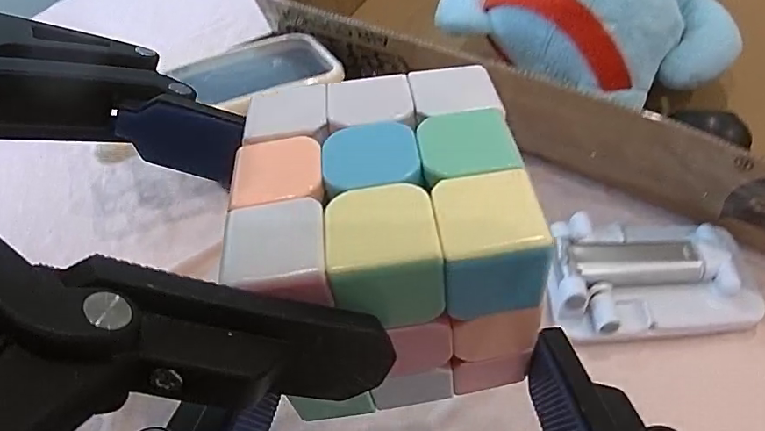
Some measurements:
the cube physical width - 0.7 in.
